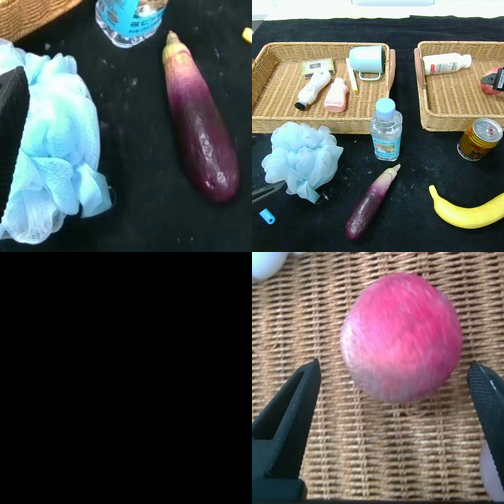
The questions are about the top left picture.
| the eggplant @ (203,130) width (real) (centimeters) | 4.0 |
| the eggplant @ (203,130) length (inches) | 6.5 |
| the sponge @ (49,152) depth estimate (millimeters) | 211 |
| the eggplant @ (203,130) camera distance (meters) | 0.296 |
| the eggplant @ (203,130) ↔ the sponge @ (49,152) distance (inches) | 5.4 |
